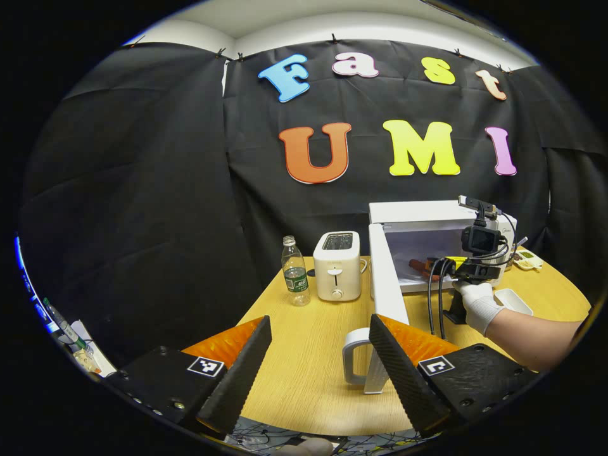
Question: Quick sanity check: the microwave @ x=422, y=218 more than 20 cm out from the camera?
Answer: yes

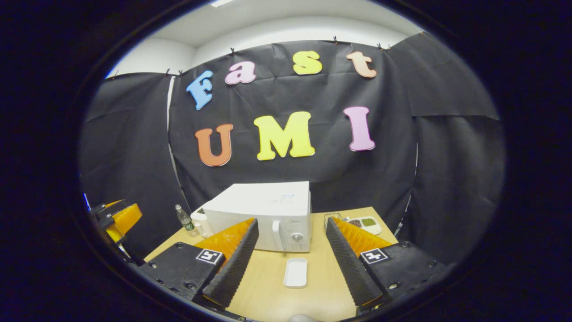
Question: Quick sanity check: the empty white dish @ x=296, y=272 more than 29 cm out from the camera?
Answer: yes

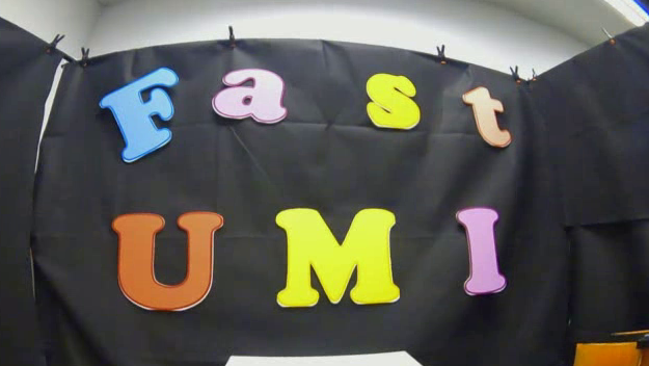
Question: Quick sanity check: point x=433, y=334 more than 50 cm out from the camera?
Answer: yes

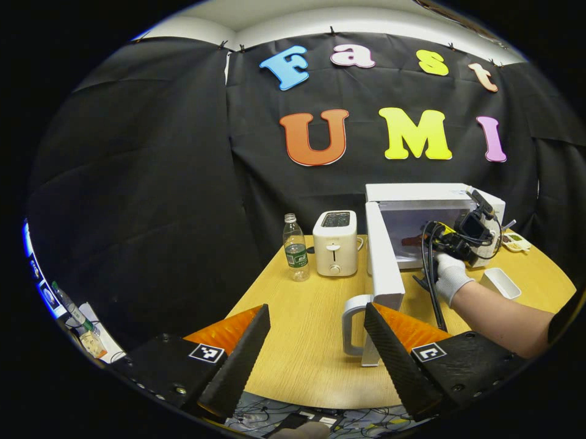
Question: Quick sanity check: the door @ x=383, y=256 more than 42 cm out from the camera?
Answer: no

